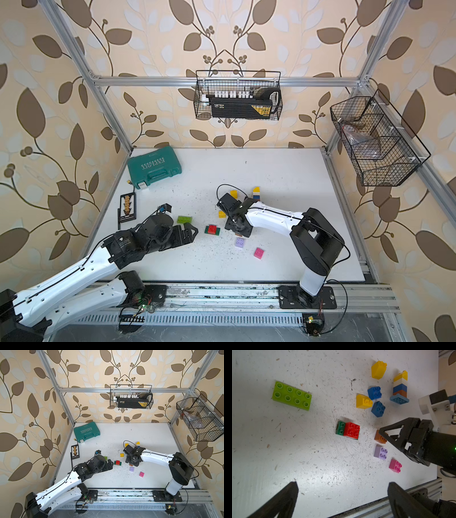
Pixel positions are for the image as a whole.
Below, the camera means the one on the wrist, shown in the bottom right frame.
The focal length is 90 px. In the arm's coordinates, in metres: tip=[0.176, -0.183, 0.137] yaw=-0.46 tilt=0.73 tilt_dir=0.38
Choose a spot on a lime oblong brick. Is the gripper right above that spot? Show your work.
Lime oblong brick: pixel (291, 396)
Going straight down, the gripper lands at: (313, 462)
Offset right in the picture ~ -0.043 m
Offset up in the picture ~ 0.121 m
Picture right, in the arm's axes = (cos(yaw), sin(yaw)) = (cos(-0.46), sin(-0.46)) = (0.896, -0.444)
Picture up, in the arm's axes = (-sin(yaw), cos(yaw)) = (0.444, 0.896)
Move = offset right * picture right + offset up * picture up = -0.043 * (0.896, -0.444) + 0.121 * (0.444, 0.896) = (0.015, 0.128) m
Target = tip + move = (0.176, -0.183) + (0.015, 0.128) = (0.191, -0.055) m
Length of the move = sqrt(0.015**2 + 0.128**2) = 0.129 m
Lined up (within 0.02 m)? 0.129 >= 0.02, so no
